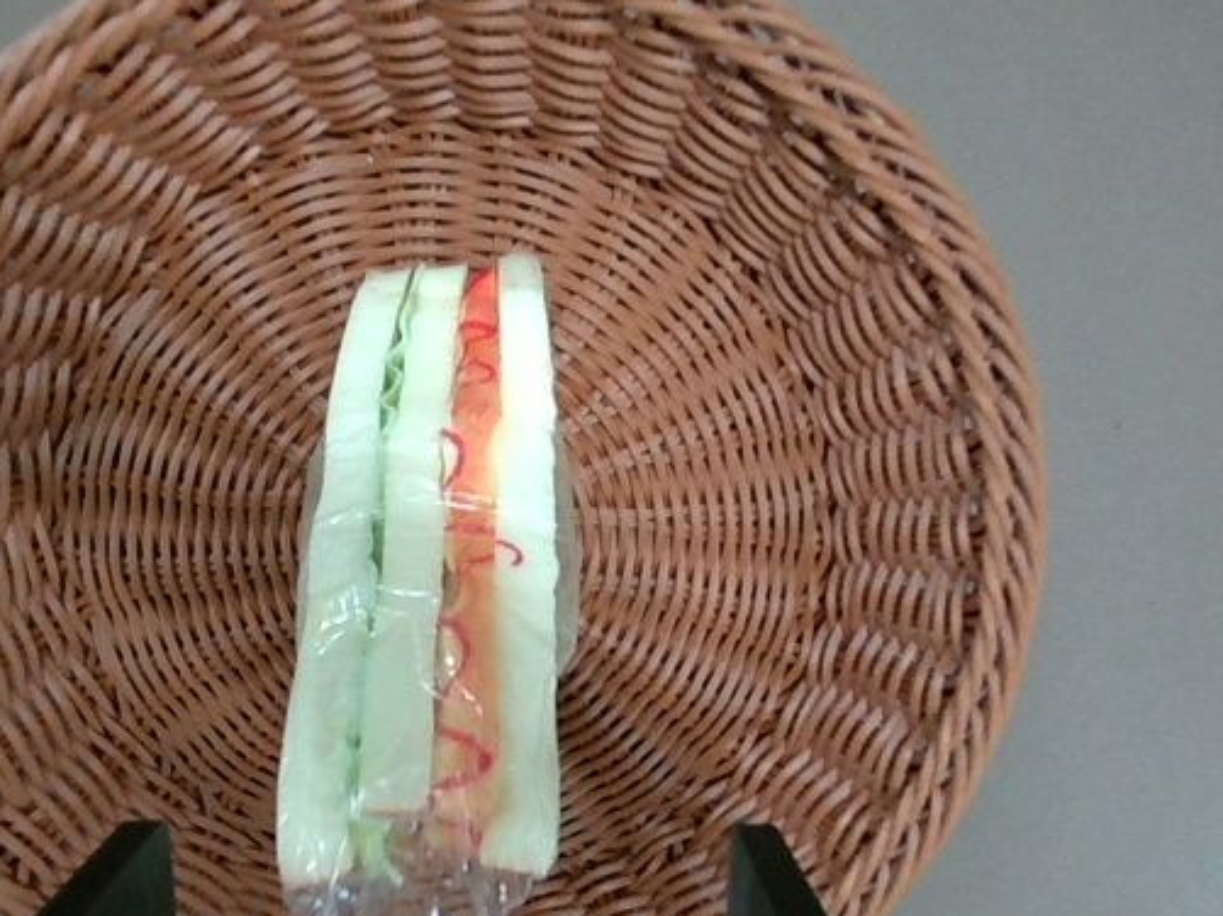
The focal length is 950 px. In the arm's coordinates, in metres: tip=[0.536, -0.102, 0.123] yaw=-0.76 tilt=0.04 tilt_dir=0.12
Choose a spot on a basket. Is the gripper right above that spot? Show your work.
Basket: at (86, 342)
Spot straight below the gripper: (457, 838)
Gap right in the picture ≈ -0.105 m
Gap up in the picture ≈ 0.092 m
Picture right, in the arm's axes = (cos(yaw), sin(yaw)) = (cos(-0.76), sin(-0.76)) = (0.725, -0.689)
Picture up, in the arm's axes = (-sin(yaw), cos(yaw)) = (0.689, 0.725)
Move = gap right × picture right + gap up × picture up = -0.105 × (0.725, -0.689) + 0.092 × (0.689, 0.725) = (-0.013, 0.139) m
Goal = tip + move = (0.536, -0.102) + (-0.013, 0.139) = (0.523, 0.037) m
Length of the move = √((-0.013)² + 0.139²) = 0.140 m
Lined up (within 0.02 m)? 0.140 ≥ 0.02, so no
